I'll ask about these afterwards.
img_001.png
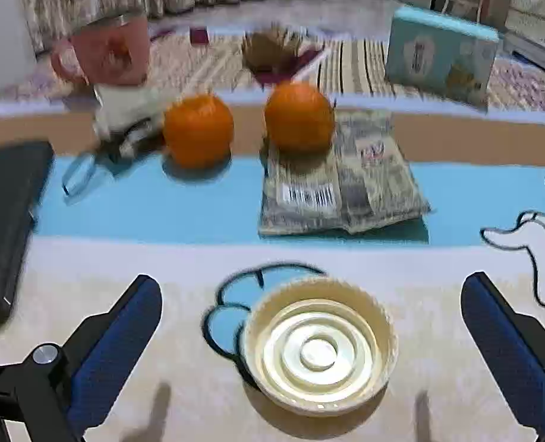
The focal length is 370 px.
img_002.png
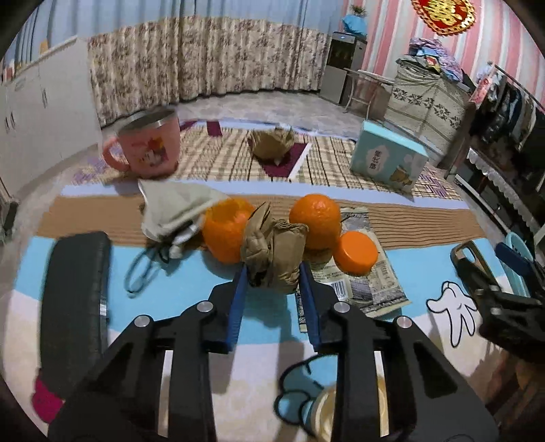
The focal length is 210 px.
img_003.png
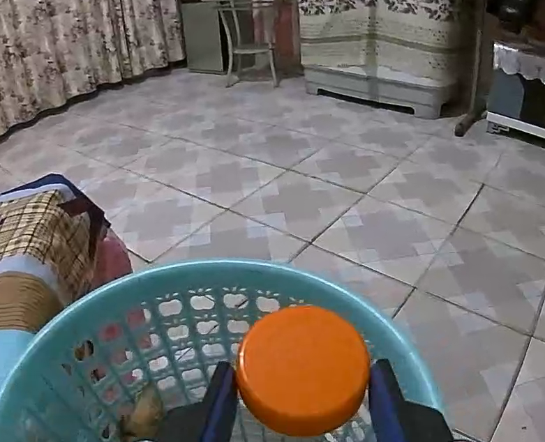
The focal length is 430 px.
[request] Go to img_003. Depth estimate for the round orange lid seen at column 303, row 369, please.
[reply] About 11.6 cm from the camera.
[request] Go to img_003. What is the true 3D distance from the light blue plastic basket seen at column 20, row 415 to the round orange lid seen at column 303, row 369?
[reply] roughly 19.5 cm
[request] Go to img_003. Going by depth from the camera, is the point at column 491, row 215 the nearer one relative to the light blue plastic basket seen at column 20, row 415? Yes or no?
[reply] No.
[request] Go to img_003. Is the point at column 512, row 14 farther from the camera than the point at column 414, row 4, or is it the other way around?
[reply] The point at column 414, row 4, by depth.
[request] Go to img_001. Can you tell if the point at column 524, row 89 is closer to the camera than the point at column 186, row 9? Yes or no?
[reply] Yes.
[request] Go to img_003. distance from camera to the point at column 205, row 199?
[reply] That's 136.2 cm.
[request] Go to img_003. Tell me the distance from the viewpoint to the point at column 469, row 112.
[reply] 180.3 cm or so.
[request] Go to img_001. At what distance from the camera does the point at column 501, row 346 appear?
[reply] 7.7 cm, roughly.
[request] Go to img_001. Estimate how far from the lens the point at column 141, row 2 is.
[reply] It's roughly 185.0 cm from the lens.
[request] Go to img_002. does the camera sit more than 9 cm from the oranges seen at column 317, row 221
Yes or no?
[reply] Yes.
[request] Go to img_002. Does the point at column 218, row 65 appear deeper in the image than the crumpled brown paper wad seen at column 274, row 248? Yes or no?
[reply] Yes.
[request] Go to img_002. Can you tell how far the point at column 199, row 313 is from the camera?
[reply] It's 7.0 cm away.
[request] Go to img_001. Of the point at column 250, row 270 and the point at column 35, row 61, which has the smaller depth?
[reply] The point at column 250, row 270 is nearer the lens.
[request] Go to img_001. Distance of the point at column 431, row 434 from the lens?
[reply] Looks like 12.2 cm.
